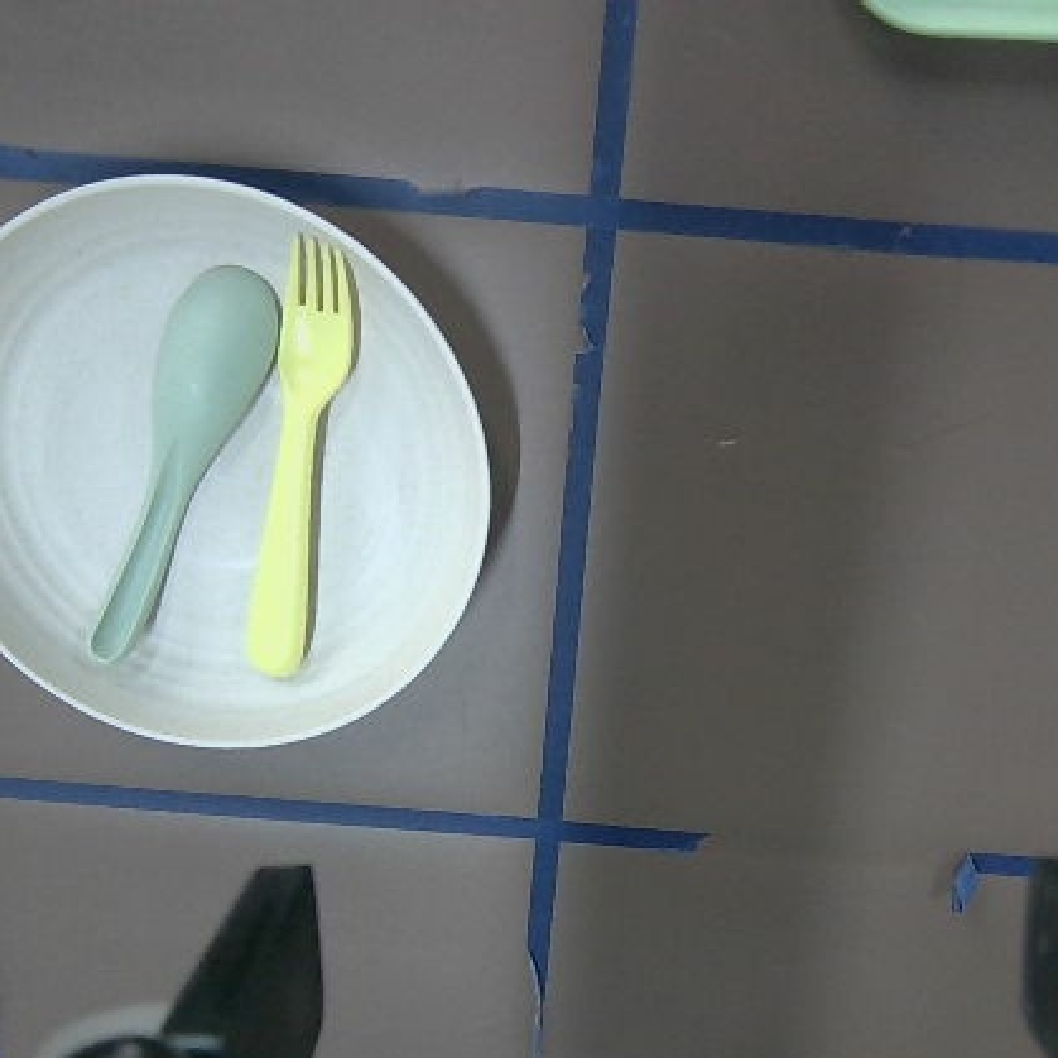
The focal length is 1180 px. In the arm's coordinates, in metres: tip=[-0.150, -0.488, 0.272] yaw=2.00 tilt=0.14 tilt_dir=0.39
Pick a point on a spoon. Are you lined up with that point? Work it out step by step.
Spoon: at (172, 455)
Where the gripper would land: (636, 446)
Offset right in the picture: about -0.161 m
Offset up in the picture: about 0.002 m
Picture right, in the arm's axes = (cos(yaw), sin(yaw)) = (cos(2.00), sin(2.00)) = (-0.416, 0.909)
Picture up, in the arm's axes = (-sin(yaw), cos(yaw)) = (-0.909, -0.416)
Move = offset right * picture right + offset up * picture up = -0.161 * (-0.416, 0.909) + 0.002 * (-0.909, -0.416) = (0.065, -0.147) m
Target = tip + move = (-0.150, -0.488) + (0.065, -0.147) = (-0.085, -0.635) m
Distance to move = sqrt(0.065^2 + (-0.147)^2) = 0.161 m
Lined up (within 0.02 m)? 0.161 >= 0.02, so no
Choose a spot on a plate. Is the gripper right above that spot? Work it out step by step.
Plate: at (34, 607)
Where the gripper would land: (636, 446)
Offset right in the picture: about -0.217 m
Offset up in the picture: about -0.051 m
Picture right, in the arm's axes = (cos(yaw), sin(yaw)) = (cos(2.00), sin(2.00)) = (-0.416, 0.909)
Picture up, in the arm's axes = (-sin(yaw), cos(yaw)) = (-0.909, -0.416)
Move = offset right * picture right + offset up * picture up = -0.217 * (-0.416, 0.909) + (-0.051) * (-0.909, -0.416) = (0.137, -0.176) m
Target = tip + move = (-0.150, -0.488) + (0.137, -0.176) = (-0.013, -0.664) m
Distance to move = sqrt(0.137^2 + (-0.176)^2) = 0.223 m
Lined up (within 0.02 m)? 0.223 >= 0.02, so no
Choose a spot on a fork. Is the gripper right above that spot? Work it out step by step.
Fork: at (291, 455)
Where the gripper would land: (636, 446)
Offset right in the picture: about -0.120 m
Offset up in the picture: about 0.001 m
Picture right, in the arm's axes = (cos(yaw), sin(yaw)) = (cos(2.00), sin(2.00)) = (-0.416, 0.909)
Picture up, in the arm's axes = (-sin(yaw), cos(yaw)) = (-0.909, -0.416)
Move = offset right * picture right + offset up * picture up = -0.120 * (-0.416, 0.909) + 0.001 * (-0.909, -0.416) = (0.049, -0.109) m
Target = tip + move = (-0.150, -0.488) + (0.049, -0.109) = (-0.101, -0.597) m
Distance to move = sqrt(0.049^2 + (-0.109)^2) = 0.120 m
Lined up (within 0.02 m)? 0.120 >= 0.02, so no
